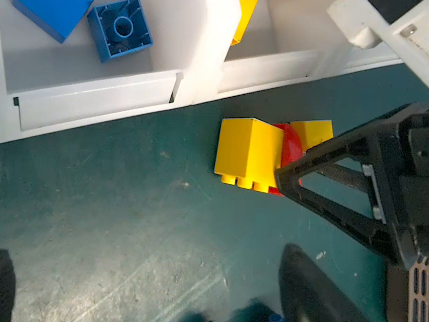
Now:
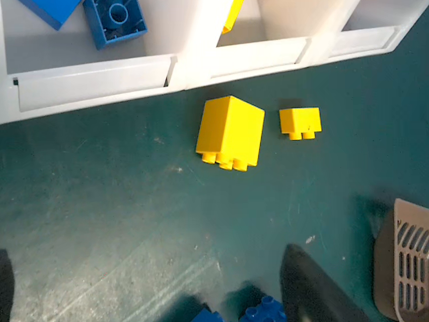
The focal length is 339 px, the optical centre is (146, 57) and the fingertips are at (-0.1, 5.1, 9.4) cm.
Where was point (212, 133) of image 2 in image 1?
[233, 156]
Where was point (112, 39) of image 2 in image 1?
[116, 53]
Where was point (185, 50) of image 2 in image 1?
[192, 66]
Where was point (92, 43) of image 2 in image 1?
[96, 56]
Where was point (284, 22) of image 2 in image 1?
[295, 33]
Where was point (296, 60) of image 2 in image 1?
[308, 73]
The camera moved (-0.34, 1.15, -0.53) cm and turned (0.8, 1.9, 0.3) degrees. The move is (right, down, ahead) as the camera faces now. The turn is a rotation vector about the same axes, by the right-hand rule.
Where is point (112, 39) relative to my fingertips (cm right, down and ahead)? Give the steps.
Same point in image 1: (116, 53)
Lens distortion: small
With the camera's turn undone = (116, 53) rotated by (-0.8, -1.9, -0.3) degrees = (105, 58)
Parallax in y = 58 - 39 = 19 px
Pixels from centre = 58 - 57 = 1 px
Depth = (focal length * move down - pixels from centre * move ahead) / parallax = (339 * 1.15 - 1 * (-0.53)) / 19 = (389.85 - (-0.53)) / 19 = 390.38 / 19 = 20.5 cm
Right of the camera = (x - centre x) * depth / focal length = (112 - 146) * 20.5 / 339 = -2.1 cm
Down from the camera = (y - centre y) * depth / focal length = (39 - 57) * 20.5 / 339 = -1.1 cm
From the fingertips = (right, down, depth) - fingertips = (-2.1, -1.1, 20.5) - (-0.1, 5.1, 9.4) = (-2.0, -6.2, 11.1) cm
Is that point where the fingertips would close? no
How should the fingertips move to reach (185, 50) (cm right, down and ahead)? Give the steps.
Same point in image 1: (192, 66)
Lens distortion: small
With the camera's turn undone = (192, 66) rotated by (-0.8, -1.9, -0.3) degrees = (181, 70)
Parallax in y = 70 - 50 = 20 px
Pixels from centre = 70 - 57 = 13 px
Depth = (focal length * move down - pixels from centre * move ahead) / parallax = (339 * 1.15 - 13 * (-0.53)) / 20 = (389.85 - (-6.89)) / 20 = 396.74 / 20 = 19.8 cm
Right of the camera = (x - centre x) * depth / focal length = (185 - 146) * 19.8 / 339 = 2.3 cm
Down from the camera = (y - centre y) * depth / focal length = (50 - 57) * 19.8 / 339 = -0.4 cm
From the fingertips = (right, down, depth) - fingertips = (2.3, -0.4, 19.8) - (-0.1, 5.1, 9.4) = (2.4, -5.5, 10.4) cm
Is that point where the fingertips would close? no
